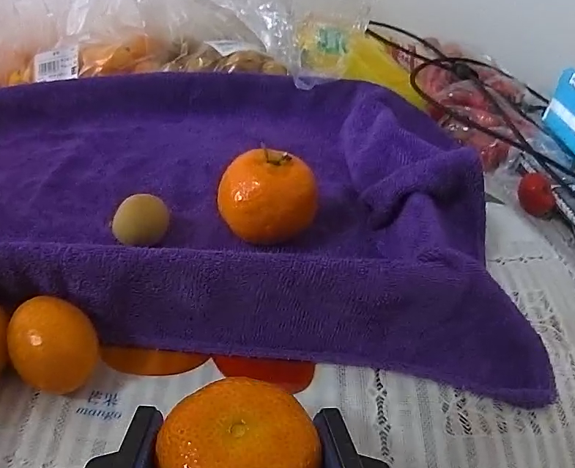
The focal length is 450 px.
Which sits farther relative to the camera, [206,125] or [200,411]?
[206,125]

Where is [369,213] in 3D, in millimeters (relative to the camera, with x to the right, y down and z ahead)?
(40, -11, 221)

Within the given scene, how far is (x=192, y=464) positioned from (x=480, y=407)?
4.52 inches

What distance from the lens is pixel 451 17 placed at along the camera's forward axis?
44.6 cm

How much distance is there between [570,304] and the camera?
0.196 meters

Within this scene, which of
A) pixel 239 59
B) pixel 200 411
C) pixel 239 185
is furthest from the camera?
pixel 239 59

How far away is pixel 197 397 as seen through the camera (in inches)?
3.98

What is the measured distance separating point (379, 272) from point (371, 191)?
72 millimetres

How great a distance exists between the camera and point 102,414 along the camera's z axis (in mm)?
135

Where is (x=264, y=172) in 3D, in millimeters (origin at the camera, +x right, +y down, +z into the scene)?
(-10, -26, 189)

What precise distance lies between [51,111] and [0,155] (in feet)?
0.180

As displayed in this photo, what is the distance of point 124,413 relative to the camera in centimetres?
13.7

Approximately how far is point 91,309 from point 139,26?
298 mm

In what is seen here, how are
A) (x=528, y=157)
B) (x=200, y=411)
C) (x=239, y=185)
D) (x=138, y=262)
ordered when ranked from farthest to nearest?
1. (x=528, y=157)
2. (x=239, y=185)
3. (x=138, y=262)
4. (x=200, y=411)

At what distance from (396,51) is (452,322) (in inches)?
12.07

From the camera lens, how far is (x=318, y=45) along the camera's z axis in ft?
1.148

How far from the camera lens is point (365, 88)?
0.299 meters

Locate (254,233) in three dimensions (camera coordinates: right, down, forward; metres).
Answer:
(-0.014, 0.000, 0.193)

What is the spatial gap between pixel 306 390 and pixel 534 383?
3.62 inches

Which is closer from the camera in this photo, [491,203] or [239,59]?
[491,203]

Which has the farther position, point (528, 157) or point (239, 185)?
point (528, 157)

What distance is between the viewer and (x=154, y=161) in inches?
10.38

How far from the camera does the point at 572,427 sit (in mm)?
142
